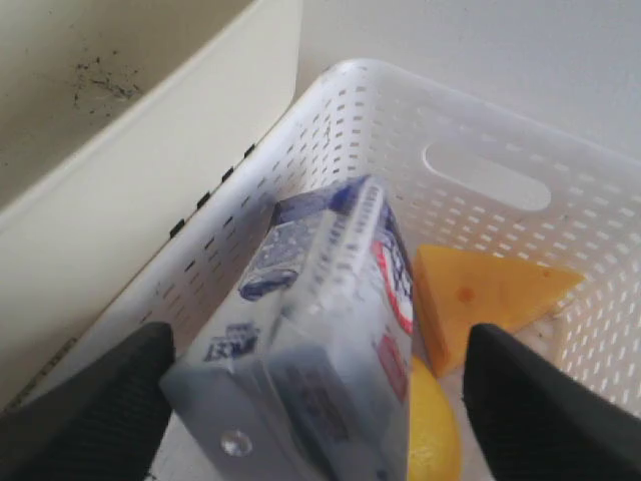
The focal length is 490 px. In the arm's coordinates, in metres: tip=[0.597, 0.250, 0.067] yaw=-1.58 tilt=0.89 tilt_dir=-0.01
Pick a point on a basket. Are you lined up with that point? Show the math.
Basket: at (481, 180)
Spot straight below the gripper: (324, 359)
Gap right in the picture ≈ 0.069 m
Gap up in the picture ≈ 0.091 m
Picture right, in the arm's axes = (cos(yaw), sin(yaw)) = (cos(-1.58), sin(-1.58)) = (-0.009, -1.000)
Picture up, in the arm's axes = (-sin(yaw), cos(yaw)) = (1.000, -0.009)
Move = gap right × picture right + gap up × picture up = 0.069 × (-0.009, -1.000) + 0.091 × (1.000, -0.009) = (0.090, -0.070) m
New position = tip + move = (0.597, 0.250) + (0.090, -0.070) = (0.687, 0.180) m
Distance to move = √(0.090² + (-0.070)²) = 0.114 m
Lined up (within 0.02 m)? 0.114 ≥ 0.02, so no
